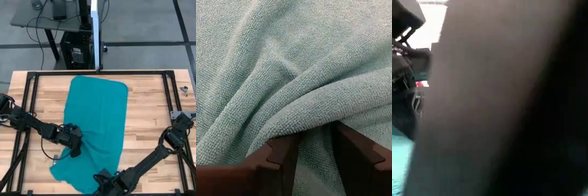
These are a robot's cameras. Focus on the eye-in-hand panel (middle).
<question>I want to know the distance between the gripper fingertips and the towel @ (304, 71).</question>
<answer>The towel @ (304, 71) is 3.7 centimeters away.</answer>
